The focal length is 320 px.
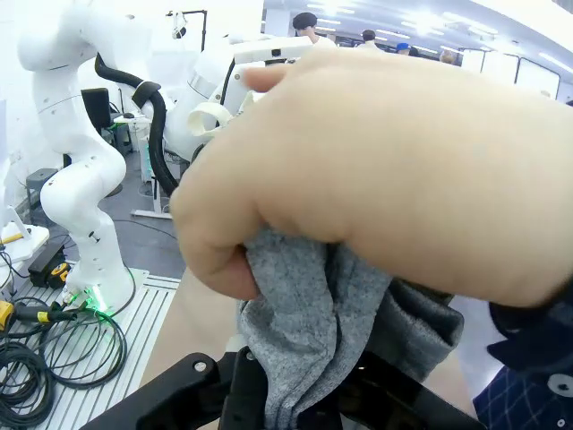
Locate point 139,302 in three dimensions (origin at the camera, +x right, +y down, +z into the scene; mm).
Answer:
(-390, 206, 788)

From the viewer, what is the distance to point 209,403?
0.095 metres

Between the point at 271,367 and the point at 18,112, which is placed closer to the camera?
the point at 271,367

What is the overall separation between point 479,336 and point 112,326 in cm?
195.8

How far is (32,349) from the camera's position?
0.571 meters

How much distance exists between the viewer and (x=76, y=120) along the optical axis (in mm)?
583

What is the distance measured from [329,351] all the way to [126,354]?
2.356 feet

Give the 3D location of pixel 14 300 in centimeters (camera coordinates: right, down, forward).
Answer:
(-75.5, 21.1, 66.0)

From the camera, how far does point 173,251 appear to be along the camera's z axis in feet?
7.184

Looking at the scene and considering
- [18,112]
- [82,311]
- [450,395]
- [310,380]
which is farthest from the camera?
[18,112]

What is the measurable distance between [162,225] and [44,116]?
6.496 feet

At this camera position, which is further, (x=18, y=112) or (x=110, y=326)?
(x=18, y=112)

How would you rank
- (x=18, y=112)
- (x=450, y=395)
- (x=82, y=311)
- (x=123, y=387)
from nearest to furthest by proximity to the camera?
(x=450, y=395), (x=123, y=387), (x=82, y=311), (x=18, y=112)

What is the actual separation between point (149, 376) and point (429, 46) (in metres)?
6.182

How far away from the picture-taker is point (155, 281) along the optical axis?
869 mm

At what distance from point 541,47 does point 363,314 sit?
223.81 inches

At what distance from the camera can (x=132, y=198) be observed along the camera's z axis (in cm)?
278.5

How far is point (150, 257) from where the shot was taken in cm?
209.9

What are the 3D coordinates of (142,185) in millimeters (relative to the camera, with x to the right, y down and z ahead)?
(-1431, -387, 3027)

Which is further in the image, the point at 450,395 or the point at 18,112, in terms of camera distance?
the point at 18,112

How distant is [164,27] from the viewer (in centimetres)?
212.2

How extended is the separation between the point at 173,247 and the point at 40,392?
5.803 feet

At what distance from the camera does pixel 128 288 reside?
2.586 ft
